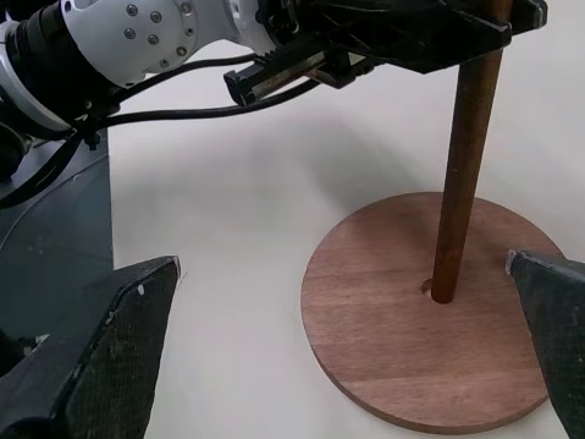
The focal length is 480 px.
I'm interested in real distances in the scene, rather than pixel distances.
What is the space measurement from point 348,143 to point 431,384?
188 millimetres

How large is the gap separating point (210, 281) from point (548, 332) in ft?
0.741

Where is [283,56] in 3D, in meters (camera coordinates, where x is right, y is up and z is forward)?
(-0.003, 0.062, 0.185)

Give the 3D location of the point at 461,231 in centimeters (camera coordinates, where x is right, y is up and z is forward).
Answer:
(7.3, -0.5, 20.8)

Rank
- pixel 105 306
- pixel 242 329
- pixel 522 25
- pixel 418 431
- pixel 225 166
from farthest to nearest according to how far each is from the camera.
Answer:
pixel 225 166
pixel 242 329
pixel 418 431
pixel 522 25
pixel 105 306

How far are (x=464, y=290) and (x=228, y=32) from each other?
0.180 meters

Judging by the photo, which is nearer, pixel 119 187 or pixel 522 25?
pixel 522 25

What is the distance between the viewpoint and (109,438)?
67mm

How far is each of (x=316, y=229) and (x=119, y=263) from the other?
0.424ft

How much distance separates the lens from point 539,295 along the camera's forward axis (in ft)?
0.299

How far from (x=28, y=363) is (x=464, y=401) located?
0.644 feet

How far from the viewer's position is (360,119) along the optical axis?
368 mm

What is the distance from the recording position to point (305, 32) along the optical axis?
194 millimetres

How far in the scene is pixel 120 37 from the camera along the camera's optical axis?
24.3 cm

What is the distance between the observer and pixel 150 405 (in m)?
0.085

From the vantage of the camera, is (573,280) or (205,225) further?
(205,225)

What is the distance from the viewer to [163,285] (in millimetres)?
93

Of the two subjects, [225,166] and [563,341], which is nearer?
[563,341]

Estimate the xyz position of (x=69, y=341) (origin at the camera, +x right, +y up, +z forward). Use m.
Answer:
(-0.031, -0.017, 0.066)

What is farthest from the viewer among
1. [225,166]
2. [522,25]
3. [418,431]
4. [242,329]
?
[225,166]

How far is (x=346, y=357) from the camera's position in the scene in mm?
235

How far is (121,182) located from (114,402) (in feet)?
1.045

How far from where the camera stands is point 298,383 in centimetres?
24.1
